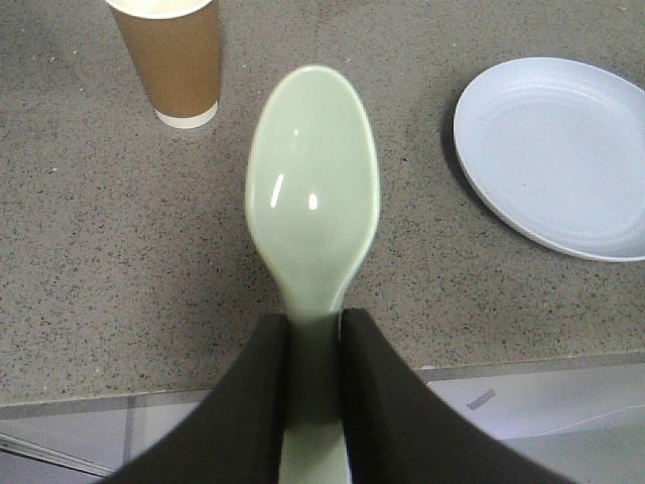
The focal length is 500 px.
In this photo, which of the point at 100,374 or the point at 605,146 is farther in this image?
the point at 605,146

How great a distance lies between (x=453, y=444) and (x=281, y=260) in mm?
62

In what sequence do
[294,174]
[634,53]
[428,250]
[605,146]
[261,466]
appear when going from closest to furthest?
[261,466] → [294,174] → [428,250] → [605,146] → [634,53]

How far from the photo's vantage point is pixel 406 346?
365 millimetres

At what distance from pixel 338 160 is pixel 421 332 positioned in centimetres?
27.8

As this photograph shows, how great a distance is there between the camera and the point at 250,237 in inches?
15.80

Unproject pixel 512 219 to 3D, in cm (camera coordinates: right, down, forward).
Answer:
(16.1, 0.0, 39.1)

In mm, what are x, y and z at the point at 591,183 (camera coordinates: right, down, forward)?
(253, -32, 445)

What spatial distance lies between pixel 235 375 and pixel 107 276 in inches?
12.69

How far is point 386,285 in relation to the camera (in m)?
0.388

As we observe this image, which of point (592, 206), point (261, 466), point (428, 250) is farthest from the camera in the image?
point (592, 206)

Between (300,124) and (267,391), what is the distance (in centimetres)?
6.8

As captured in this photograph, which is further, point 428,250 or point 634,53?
point 634,53

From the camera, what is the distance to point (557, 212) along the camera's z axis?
42.6 cm

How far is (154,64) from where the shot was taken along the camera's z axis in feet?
1.244

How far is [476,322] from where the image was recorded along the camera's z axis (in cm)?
37.8

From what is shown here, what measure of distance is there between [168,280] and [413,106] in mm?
284

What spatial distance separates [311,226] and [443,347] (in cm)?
27.8

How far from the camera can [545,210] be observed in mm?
426

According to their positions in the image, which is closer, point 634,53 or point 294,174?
point 294,174

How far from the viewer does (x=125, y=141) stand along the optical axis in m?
0.443

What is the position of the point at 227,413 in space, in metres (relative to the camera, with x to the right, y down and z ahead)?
(-0.012, 0.029, 0.075)

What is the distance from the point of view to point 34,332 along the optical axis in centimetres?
35.2
